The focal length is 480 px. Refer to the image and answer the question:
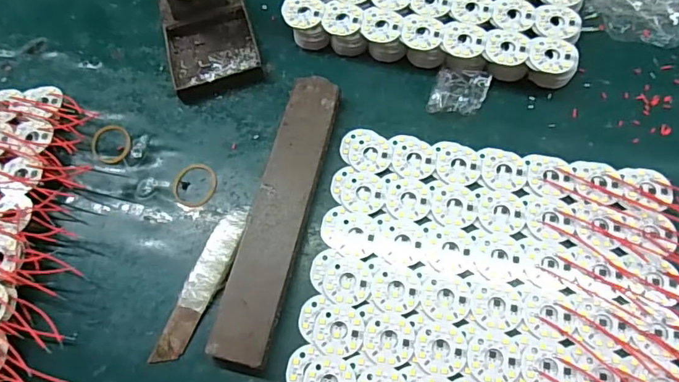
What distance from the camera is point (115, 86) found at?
1.272 feet

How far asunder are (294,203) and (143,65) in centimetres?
18.7

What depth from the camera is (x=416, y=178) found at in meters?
0.334

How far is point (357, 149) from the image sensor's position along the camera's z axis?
346 mm

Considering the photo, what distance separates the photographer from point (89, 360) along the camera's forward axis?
0.304m

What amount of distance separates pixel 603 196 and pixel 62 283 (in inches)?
14.30

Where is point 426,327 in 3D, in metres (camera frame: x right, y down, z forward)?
(0.053, 0.083, 0.294)

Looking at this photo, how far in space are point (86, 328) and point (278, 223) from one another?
0.462 feet

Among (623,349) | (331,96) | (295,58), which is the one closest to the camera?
(623,349)

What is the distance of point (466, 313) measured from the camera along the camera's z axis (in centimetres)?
29.5

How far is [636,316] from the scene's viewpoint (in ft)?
0.936

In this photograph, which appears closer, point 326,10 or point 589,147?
point 589,147

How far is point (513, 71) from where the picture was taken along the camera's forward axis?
360mm

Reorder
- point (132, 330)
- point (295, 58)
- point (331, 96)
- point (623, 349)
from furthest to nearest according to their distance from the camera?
point (295, 58), point (331, 96), point (132, 330), point (623, 349)

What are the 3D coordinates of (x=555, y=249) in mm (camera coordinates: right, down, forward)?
(137, 37, 307)

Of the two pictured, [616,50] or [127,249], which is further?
[616,50]

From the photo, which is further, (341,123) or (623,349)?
(341,123)

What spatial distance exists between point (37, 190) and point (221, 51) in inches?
6.63

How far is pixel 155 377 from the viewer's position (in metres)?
0.296

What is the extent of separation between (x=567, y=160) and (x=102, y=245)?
1.066 ft

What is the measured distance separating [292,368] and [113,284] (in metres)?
0.134

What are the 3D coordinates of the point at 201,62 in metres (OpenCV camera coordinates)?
(-0.110, -0.103, 0.386)

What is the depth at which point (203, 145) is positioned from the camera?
360 millimetres
